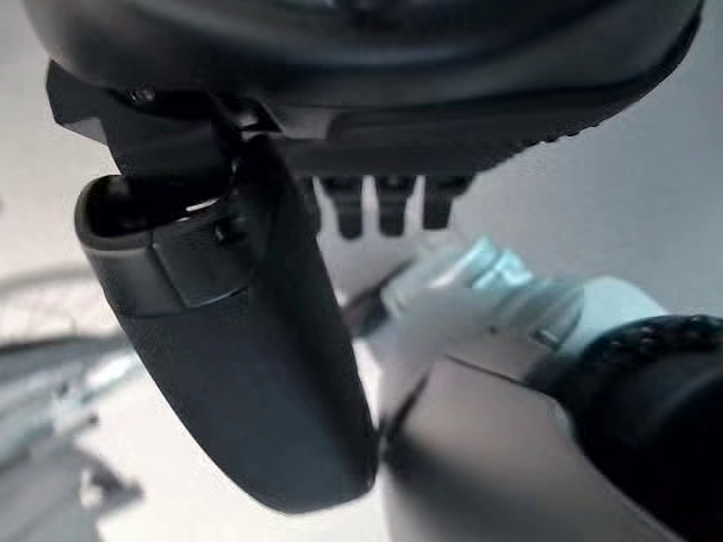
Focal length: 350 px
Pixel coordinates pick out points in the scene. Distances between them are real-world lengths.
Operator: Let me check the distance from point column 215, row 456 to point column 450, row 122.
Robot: 0.093 m.
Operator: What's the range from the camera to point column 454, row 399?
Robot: 0.103 m.
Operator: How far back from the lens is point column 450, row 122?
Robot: 0.061 m.
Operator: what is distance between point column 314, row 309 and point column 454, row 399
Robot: 0.055 m.
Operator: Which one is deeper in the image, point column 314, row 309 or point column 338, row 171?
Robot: Point column 338, row 171.
